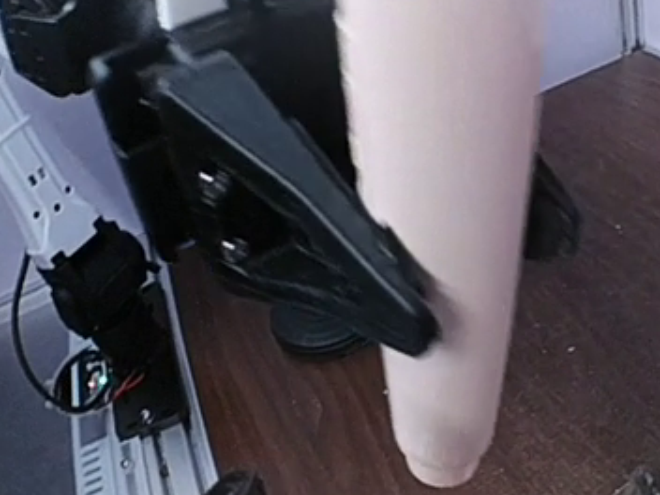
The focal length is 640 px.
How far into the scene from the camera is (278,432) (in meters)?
0.498

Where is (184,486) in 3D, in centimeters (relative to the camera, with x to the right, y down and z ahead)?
(-11.9, 19.0, 47.8)

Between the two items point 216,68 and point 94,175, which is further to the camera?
point 94,175

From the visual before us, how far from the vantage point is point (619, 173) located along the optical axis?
0.608m

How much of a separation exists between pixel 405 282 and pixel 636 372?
15.29 inches

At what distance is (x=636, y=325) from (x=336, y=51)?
1.324 ft

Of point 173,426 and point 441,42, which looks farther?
point 173,426

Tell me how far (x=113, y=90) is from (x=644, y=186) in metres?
0.568

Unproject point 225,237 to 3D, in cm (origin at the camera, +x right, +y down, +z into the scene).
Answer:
(-2.5, -0.2, 15.3)

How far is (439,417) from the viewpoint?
15.5cm

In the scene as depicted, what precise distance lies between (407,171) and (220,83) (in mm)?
53

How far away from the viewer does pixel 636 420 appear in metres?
0.402

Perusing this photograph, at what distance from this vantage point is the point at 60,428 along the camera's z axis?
22.03 inches

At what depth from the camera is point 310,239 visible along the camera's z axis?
0.418 feet

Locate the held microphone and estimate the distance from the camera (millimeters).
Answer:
(437, 92), 93 millimeters

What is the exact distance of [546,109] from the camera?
745 mm

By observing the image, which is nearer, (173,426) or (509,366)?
(509,366)

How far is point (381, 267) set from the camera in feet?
0.382
